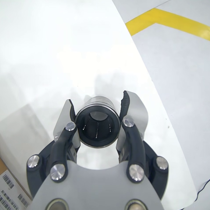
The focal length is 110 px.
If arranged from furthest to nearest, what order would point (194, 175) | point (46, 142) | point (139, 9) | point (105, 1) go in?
point (194, 175) → point (139, 9) → point (46, 142) → point (105, 1)

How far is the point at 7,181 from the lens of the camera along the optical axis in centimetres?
20.4

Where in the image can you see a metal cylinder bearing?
(97, 125)

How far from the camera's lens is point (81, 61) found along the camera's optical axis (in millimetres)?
168

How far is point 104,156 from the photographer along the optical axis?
204 mm

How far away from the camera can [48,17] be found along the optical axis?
15.3 cm

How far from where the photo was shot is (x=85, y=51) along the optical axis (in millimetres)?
164

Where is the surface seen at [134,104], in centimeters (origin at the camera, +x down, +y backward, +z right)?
(-0.1, -9.8, 2.7)

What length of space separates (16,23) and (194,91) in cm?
99.3

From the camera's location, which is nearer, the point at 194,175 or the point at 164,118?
the point at 164,118

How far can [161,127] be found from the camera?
7.31 inches

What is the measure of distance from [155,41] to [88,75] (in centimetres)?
75.6

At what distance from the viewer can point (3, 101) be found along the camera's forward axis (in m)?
0.190

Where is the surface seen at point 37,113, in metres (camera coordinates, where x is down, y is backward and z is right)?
(0.015, -0.192, -0.130)

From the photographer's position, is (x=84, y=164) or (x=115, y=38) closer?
(x=115, y=38)

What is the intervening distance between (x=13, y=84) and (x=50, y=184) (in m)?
0.208

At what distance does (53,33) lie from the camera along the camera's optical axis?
0.521 ft

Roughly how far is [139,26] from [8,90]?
2.746 feet
